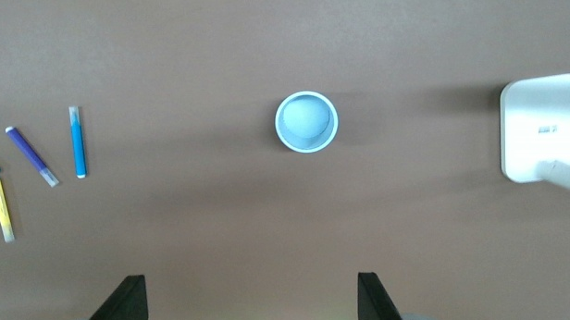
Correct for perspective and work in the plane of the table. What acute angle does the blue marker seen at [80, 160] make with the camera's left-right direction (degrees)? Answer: 89
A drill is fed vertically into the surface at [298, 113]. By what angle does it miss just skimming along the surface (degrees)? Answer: 86
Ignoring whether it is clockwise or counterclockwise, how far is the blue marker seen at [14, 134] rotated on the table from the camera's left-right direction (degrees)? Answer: 56
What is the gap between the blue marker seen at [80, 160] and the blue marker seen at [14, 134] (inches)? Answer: 1.8
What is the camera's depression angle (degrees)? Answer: 75
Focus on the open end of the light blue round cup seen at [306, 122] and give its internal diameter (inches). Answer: 3.2
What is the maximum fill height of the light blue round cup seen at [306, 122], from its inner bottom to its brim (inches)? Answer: 3.6
